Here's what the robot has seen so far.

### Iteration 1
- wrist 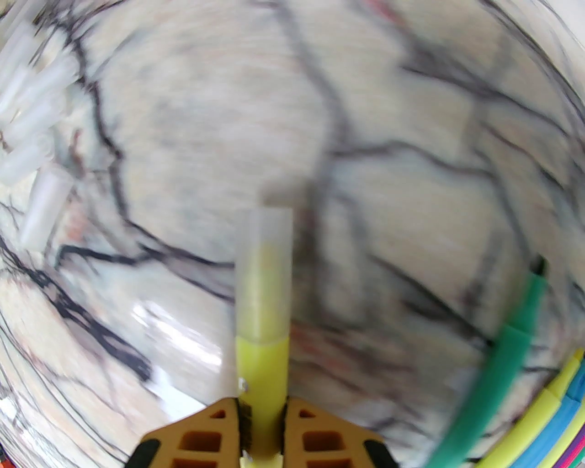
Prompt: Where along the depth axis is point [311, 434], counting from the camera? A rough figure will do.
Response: approximately 6 cm

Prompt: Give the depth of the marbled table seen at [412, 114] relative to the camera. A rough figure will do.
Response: approximately 8 cm

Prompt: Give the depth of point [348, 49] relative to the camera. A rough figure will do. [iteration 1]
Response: approximately 8 cm

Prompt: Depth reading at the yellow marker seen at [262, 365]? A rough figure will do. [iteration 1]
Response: approximately 8 cm


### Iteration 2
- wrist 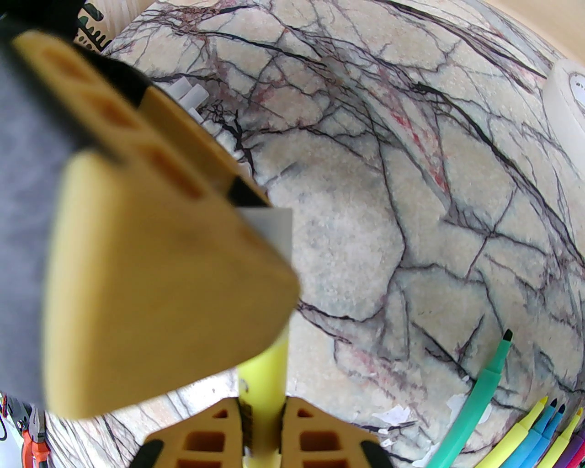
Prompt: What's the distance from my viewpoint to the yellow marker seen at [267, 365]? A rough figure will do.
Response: approximately 8 cm

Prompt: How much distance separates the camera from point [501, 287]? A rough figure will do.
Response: approximately 14 cm

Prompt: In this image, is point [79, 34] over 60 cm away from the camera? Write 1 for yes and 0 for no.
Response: 0


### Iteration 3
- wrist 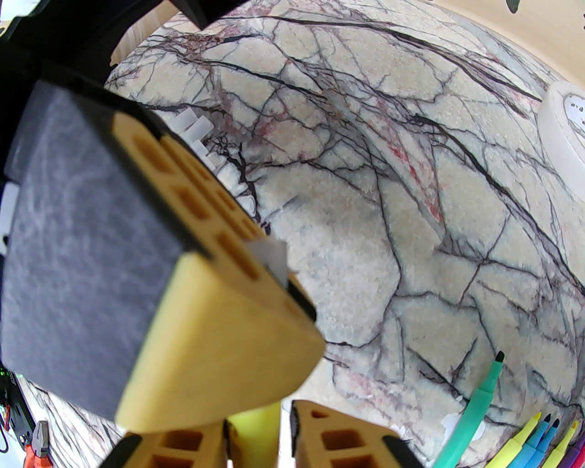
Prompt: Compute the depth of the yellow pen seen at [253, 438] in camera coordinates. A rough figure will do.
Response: approximately 7 cm

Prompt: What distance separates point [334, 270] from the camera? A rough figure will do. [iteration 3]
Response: approximately 19 cm

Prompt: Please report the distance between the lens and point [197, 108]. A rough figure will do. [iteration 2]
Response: approximately 24 cm

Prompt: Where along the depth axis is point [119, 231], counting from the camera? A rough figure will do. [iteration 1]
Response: approximately 10 cm

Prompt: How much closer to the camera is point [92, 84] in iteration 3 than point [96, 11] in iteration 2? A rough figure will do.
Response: 29 cm

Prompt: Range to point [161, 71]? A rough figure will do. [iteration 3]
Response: approximately 33 cm

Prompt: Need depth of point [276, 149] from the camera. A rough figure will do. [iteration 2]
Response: approximately 21 cm

